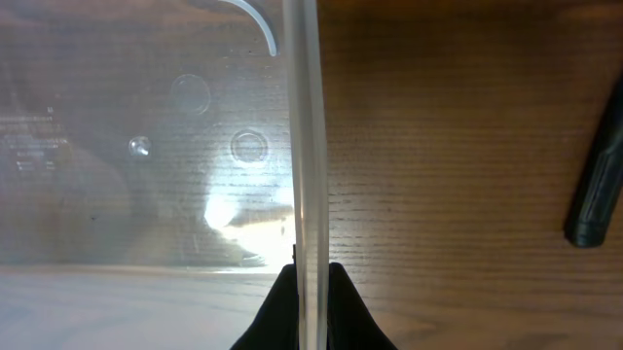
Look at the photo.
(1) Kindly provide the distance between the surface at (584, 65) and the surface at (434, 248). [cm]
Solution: 11.5cm
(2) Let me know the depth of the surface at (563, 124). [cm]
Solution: 15.6cm
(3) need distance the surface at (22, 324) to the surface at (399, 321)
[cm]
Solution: 26.2cm
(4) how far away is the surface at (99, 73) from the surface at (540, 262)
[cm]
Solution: 26.4cm
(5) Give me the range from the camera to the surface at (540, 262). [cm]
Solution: 18.2cm
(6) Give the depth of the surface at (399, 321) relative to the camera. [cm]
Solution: 20.2cm
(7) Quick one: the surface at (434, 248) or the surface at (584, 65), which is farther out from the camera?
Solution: the surface at (434, 248)
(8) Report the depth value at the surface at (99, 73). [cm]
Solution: 16.0cm
